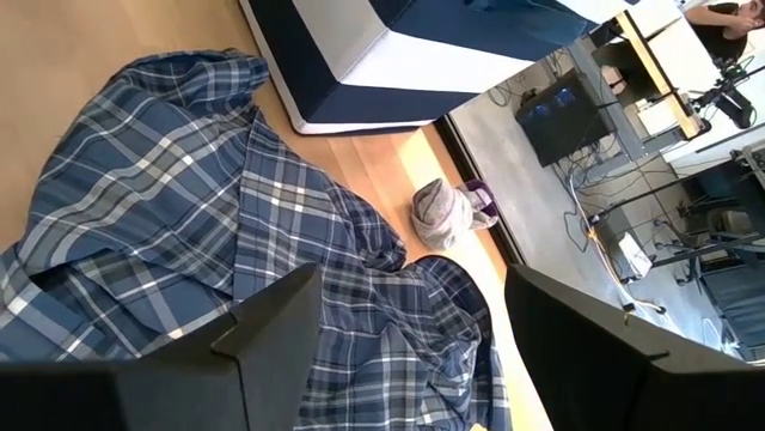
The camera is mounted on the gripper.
Tell me the distance between the camera and the plaid shirt at [179, 216].
225 mm.
Which way should I jog the tool to line it up with the plaid shirt at [179, 216], left or right?
Should be left.
